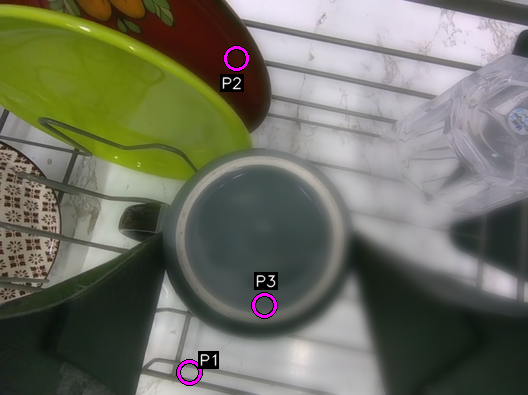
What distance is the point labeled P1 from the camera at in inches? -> 8.8 inches
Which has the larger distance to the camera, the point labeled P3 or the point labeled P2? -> the point labeled P2
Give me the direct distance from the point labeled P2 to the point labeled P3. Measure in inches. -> 4.5 inches
